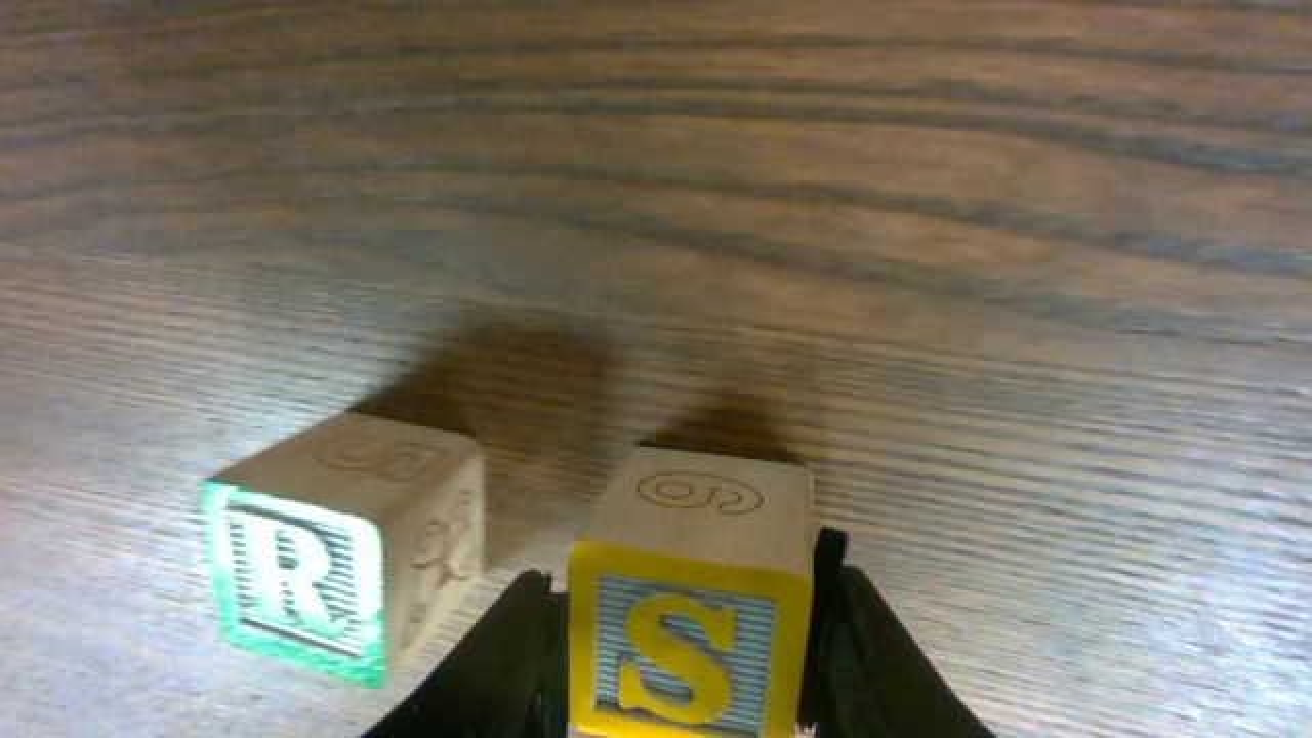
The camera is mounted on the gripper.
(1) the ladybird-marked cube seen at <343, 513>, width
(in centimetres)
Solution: about 4.4 cm
